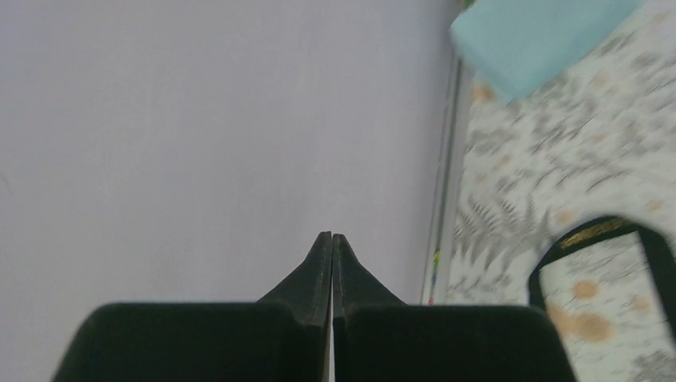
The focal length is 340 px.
### What is the forward (approach-axis) distance from the jaw tips to the blue cloth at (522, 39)? Write numbers in words.
thirty-four centimetres

### The gripper needs to line up with the blue cloth; what side-to-side move does that take? Write numbers in words.
twenty-three centimetres right

